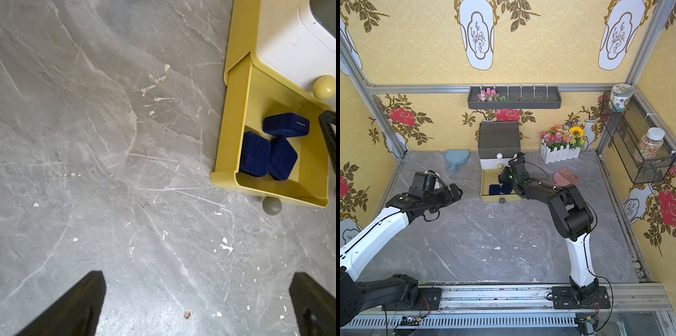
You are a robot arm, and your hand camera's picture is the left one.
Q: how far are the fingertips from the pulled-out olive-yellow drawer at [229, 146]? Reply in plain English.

Distance from the fingertips to the pulled-out olive-yellow drawer at [229, 146]: 0.198 metres.

